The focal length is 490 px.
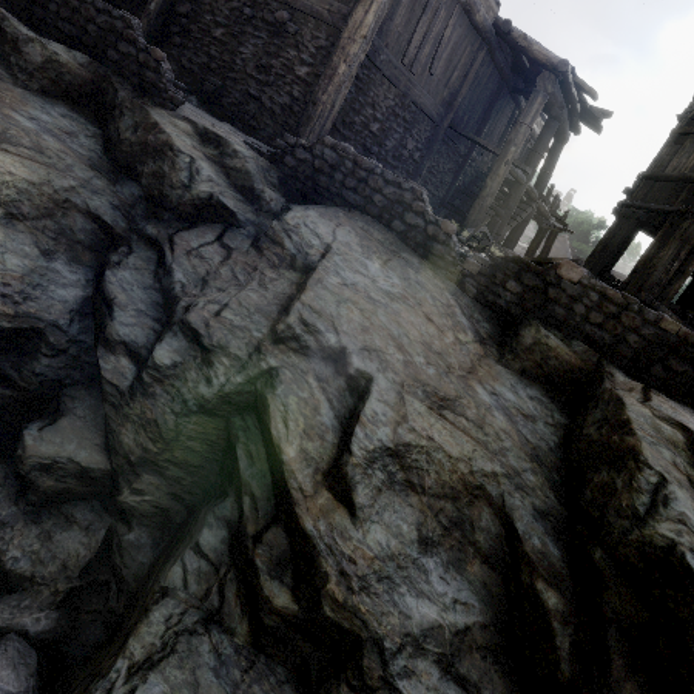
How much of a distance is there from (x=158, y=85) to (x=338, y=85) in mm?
3338

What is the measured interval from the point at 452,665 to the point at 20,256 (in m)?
5.73

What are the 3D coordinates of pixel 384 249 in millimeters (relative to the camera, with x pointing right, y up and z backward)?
(525, 1315, -6452)

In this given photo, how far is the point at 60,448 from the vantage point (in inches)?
218

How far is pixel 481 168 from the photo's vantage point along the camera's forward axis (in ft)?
55.3

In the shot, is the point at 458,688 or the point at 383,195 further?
the point at 383,195

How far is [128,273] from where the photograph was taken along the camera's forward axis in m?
6.18

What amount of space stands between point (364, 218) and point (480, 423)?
329cm

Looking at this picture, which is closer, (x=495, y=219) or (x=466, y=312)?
(x=466, y=312)

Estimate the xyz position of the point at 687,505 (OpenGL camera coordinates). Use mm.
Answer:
(2742, -1265, -3817)

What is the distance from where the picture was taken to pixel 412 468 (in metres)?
4.59

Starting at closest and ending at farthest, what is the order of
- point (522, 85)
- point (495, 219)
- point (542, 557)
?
point (542, 557) → point (495, 219) → point (522, 85)

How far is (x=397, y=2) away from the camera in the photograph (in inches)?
363

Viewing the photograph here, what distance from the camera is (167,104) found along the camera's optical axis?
6948 mm

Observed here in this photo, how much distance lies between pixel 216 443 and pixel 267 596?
5.61 ft

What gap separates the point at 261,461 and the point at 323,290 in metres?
1.92

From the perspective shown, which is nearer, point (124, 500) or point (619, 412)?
point (619, 412)

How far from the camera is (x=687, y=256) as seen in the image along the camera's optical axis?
10.1 meters

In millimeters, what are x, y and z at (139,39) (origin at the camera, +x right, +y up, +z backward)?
(-2880, 4337, -6937)

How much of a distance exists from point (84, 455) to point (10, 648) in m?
1.66

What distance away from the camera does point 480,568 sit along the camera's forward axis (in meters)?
4.54

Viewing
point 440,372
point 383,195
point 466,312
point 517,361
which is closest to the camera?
point 440,372

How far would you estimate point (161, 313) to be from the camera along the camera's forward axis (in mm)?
5989
